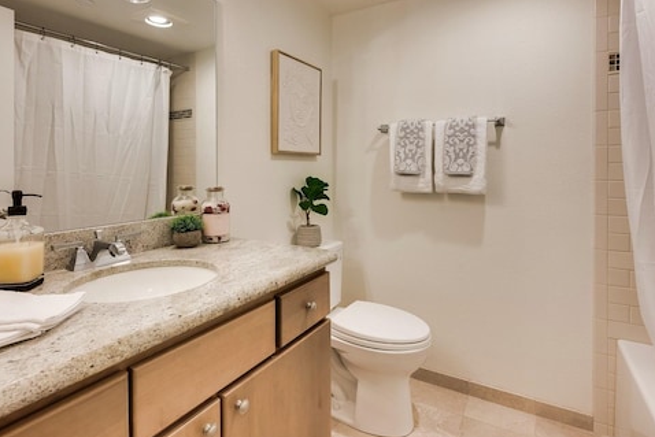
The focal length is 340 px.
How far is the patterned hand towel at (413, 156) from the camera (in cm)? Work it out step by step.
Endpoints: (411, 120), (411, 193)
Real size ~ 40.4 cm
Size in the image = 193 - 120 = 73 px
Depth = focal length * real size / size in the image = 340 * 40.4 / 73 = 188.2 cm
